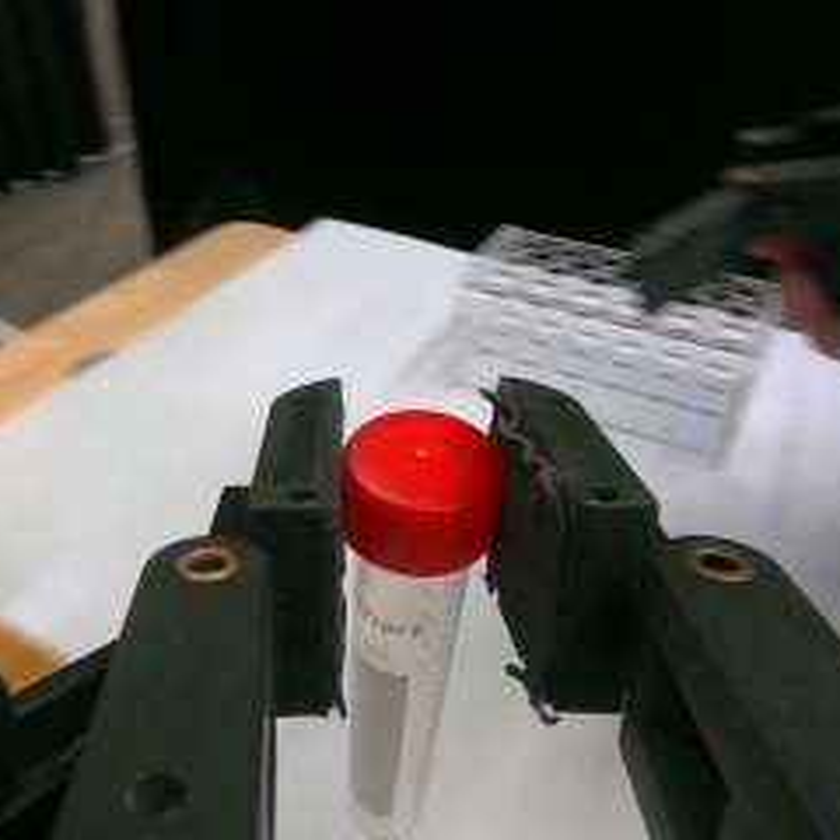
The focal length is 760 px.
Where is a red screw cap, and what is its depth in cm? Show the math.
Position in the image: (421, 463)
Endpoints: (423, 411), (423, 575)
Apparent span = 575 - 411 = 164 px
True span ≈ 2.1 cm
Distance = focal length · true span / apparent span = 760 · 2.1 / 164 = 9.7 cm
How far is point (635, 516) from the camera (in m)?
0.07
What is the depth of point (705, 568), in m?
0.07
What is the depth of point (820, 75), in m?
0.78
